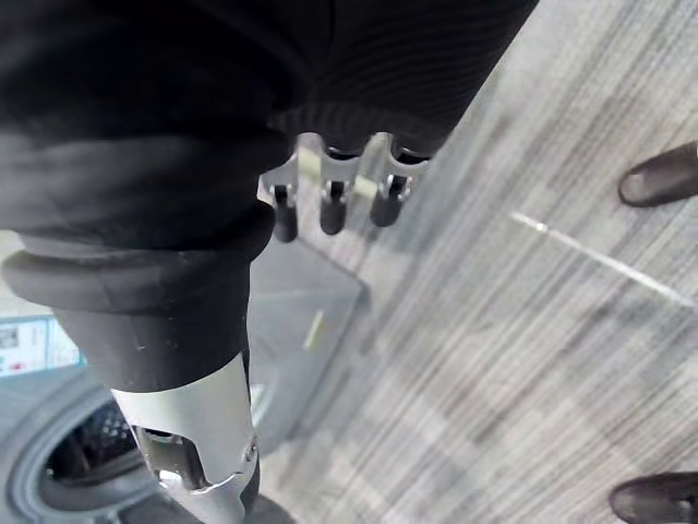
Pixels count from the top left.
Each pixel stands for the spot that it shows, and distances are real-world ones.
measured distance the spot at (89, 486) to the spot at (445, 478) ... 651 mm
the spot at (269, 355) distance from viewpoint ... 621 mm
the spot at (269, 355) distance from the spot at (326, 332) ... 155 mm
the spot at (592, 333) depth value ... 522 mm
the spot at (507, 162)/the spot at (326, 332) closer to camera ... the spot at (507, 162)
